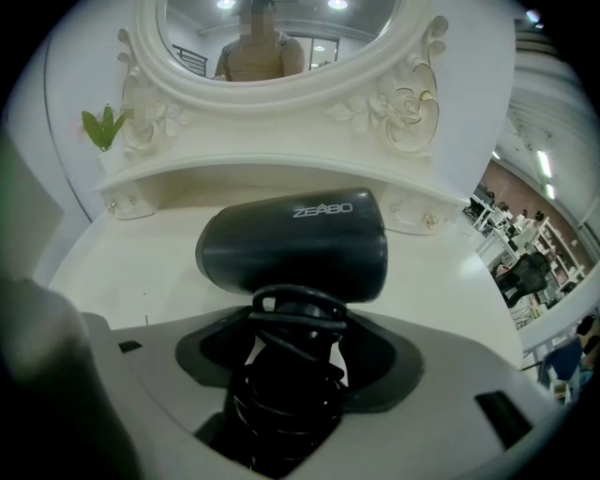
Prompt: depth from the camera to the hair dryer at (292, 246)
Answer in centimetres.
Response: 8.0 centimetres

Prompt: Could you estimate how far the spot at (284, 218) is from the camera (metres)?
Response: 0.087 metres

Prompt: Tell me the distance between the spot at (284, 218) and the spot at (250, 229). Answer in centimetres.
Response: 2.4 centimetres

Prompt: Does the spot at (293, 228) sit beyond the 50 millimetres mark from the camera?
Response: yes

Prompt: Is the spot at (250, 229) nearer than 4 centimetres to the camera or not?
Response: no

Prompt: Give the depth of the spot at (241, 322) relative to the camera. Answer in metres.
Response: 0.081 metres

